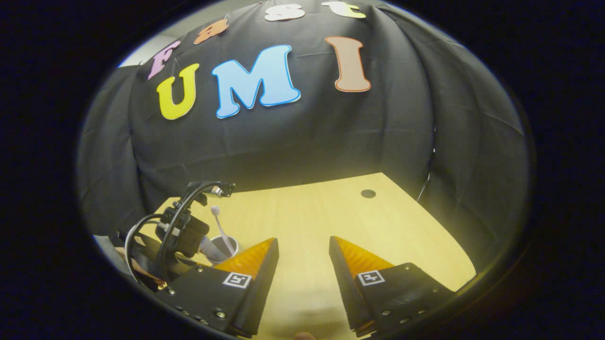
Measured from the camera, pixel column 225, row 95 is 498 mm away.
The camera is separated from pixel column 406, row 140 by 515 mm.
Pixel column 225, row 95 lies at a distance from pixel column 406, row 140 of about 792 mm.
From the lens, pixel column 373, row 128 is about 522 mm away.
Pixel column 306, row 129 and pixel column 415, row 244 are 541 mm apart.
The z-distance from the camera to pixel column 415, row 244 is 260 mm.
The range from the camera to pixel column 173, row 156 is 590 mm.
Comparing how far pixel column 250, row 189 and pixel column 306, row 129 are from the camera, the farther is pixel column 250, row 189.
